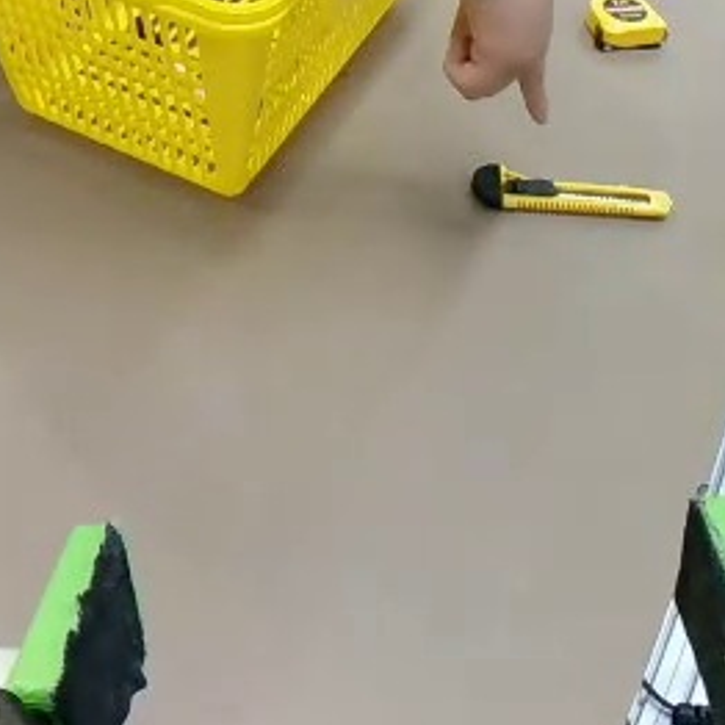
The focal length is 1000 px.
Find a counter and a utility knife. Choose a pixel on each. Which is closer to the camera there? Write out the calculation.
Counter: at (184, 380), depth ≈ 57.9 cm
Utility knife: at (574, 197), depth ≈ 69.0 cm
Comparison: 57.9 < 69.0
Closer: counter
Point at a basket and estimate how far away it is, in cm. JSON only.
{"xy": [156, 12], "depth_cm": 51.1}
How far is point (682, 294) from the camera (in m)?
0.657
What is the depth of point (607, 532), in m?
0.538
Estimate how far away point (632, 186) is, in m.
0.718
